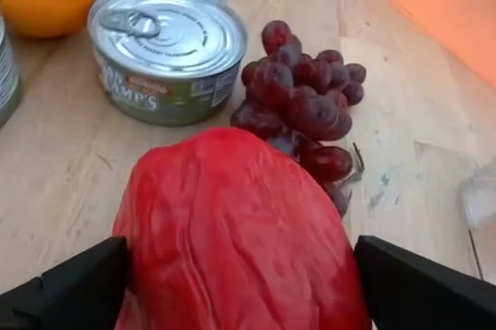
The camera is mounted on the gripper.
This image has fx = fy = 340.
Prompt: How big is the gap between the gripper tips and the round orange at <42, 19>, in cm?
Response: 16.0 centimetres

